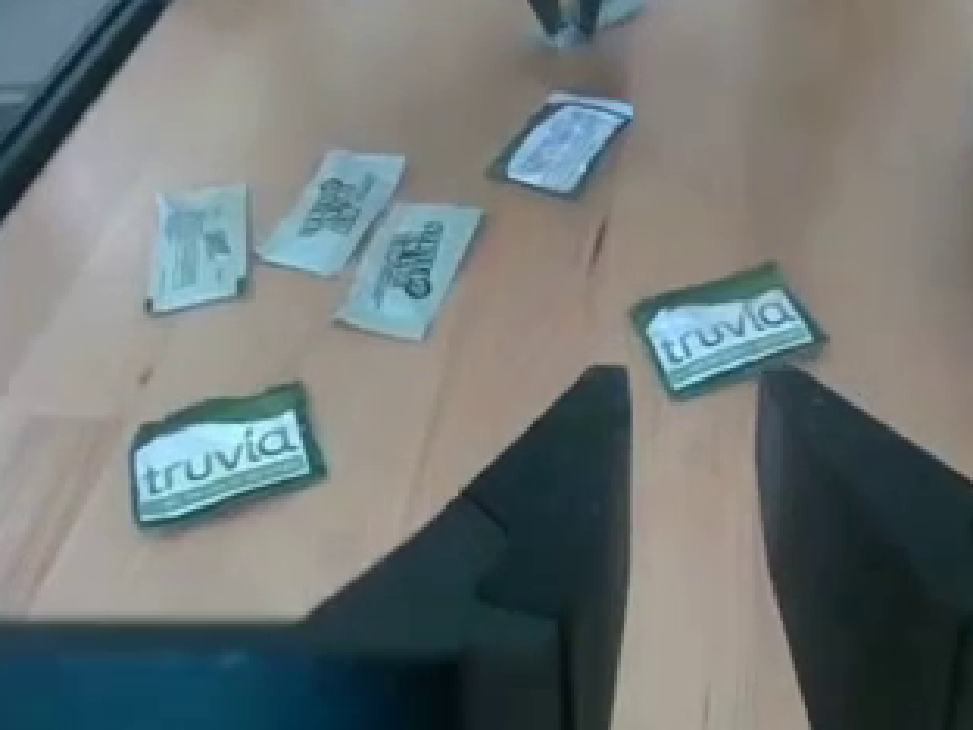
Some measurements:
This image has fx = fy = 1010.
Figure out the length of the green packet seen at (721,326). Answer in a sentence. The true length of the green packet seen at (721,326), not its pixel size, is 0.049 meters.
